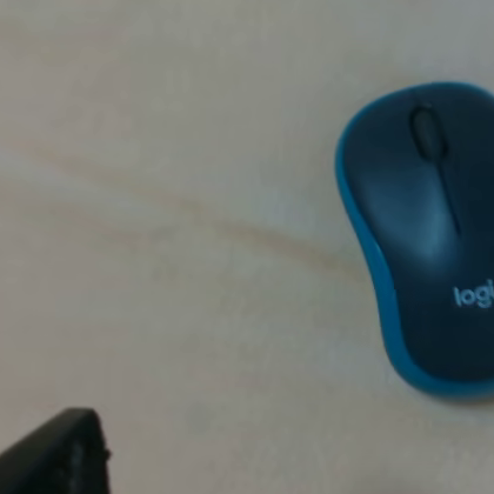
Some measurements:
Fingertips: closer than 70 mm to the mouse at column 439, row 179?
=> No.
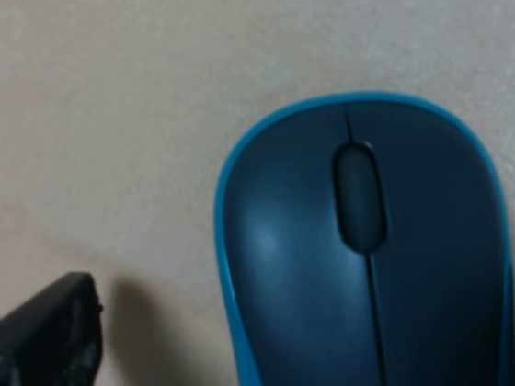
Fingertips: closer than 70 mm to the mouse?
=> Yes.
